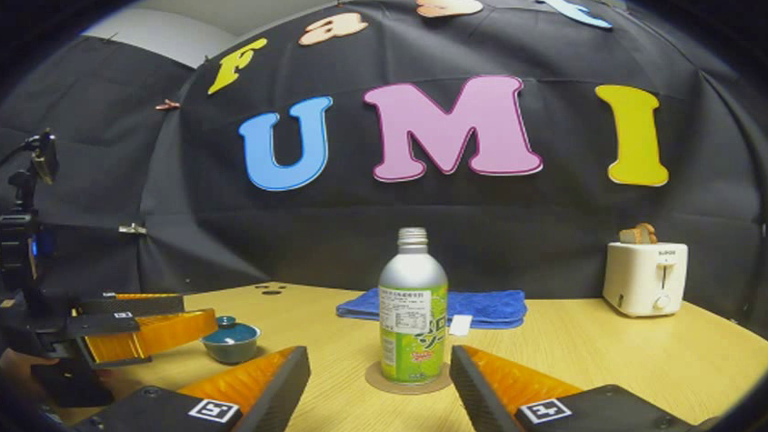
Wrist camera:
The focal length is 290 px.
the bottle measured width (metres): 0.063
